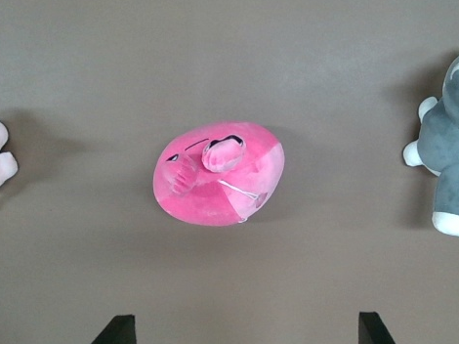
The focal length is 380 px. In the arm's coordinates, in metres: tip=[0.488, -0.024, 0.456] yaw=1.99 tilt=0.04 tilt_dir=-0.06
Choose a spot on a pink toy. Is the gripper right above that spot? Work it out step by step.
Pink toy: pixel (217, 173)
Spot straight below the gripper: (267, 187)
Gap right in the picture ≈ -0.060 m
Gap up in the picture ≈ 0.025 m
Picture right, in the arm's axes = (cos(yaw), sin(yaw)) = (cos(1.99), sin(1.99)) = (-0.407, 0.913)
Picture up, in the arm's axes = (-sin(yaw), cos(yaw)) = (-0.913, -0.407)
Move = gap right × picture right + gap up × picture up = -0.060 × (-0.407, 0.913) + 0.025 × (-0.913, -0.407) = (0.002, -0.065) m
New position = tip + move = (0.488, -0.024) + (0.002, -0.065) = (0.490, -0.089) m
Length of the move = √(0.002² + (-0.065)²) = 0.065 m
Lined up (within 0.02 m)? 0.065 ≥ 0.02, so no
